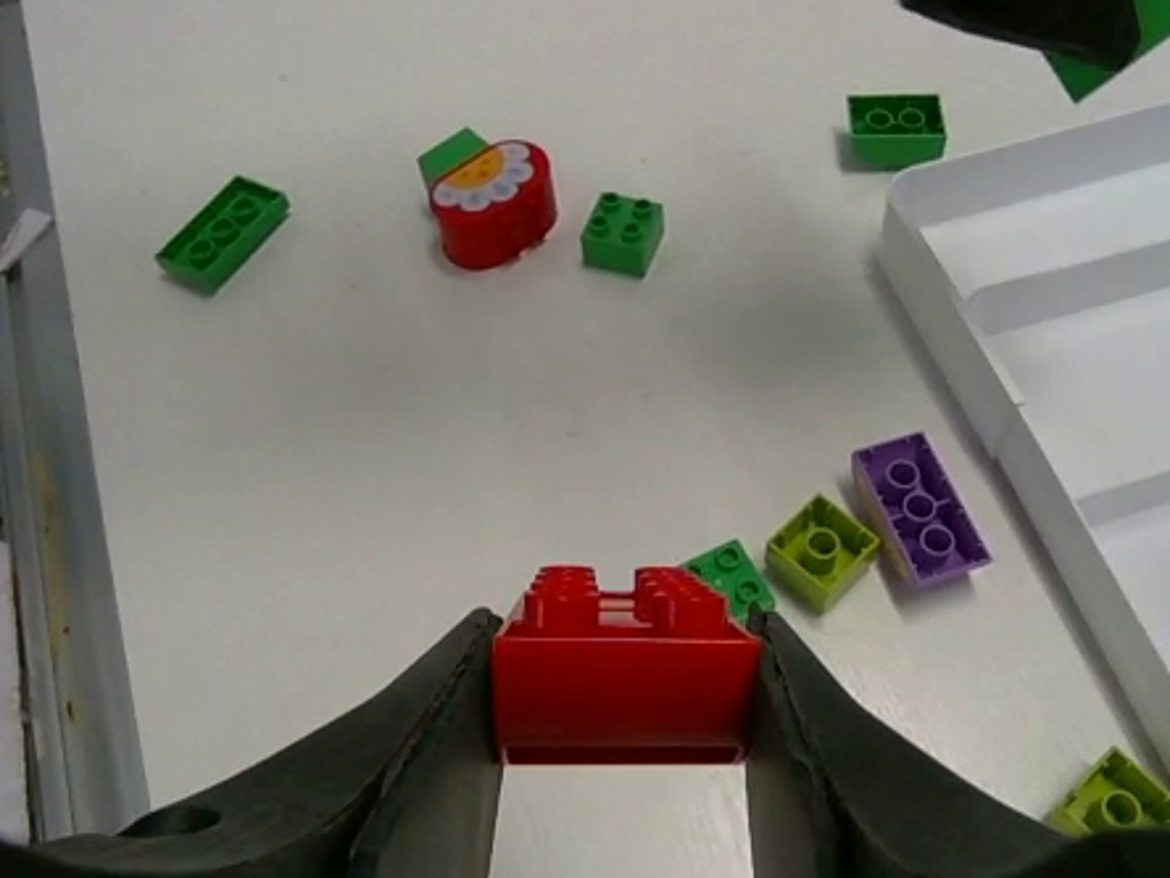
**An arrow in the image starts at the green square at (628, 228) and ends at the green brick at (235, 222). Ignoring vertical movement, which way does it point, left or right? Return JSON.**
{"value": "left"}

**Suppose a coordinate system puts the green brick at (235, 222) at a lower x than the green square. Toward which image side, left or right, does x increase? Return JSON.**
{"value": "right"}

**For an observer way out past the green square and the red lego at (604, 678), facing the camera, which would be the foreground object, the green square or the red lego at (604, 678)? Return JSON.**
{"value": "the green square"}

**Suppose both were swapped for identical balls at the same spots. Which ball would appear tinier, the red lego at (604, 678) or the green square? Return JSON.**
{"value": "the green square"}

**If you cropped rows off the top of the photo one at a time, which of the red lego at (604, 678) or the green brick at (235, 222) would disappear first? Return JSON.**
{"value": "the green brick"}

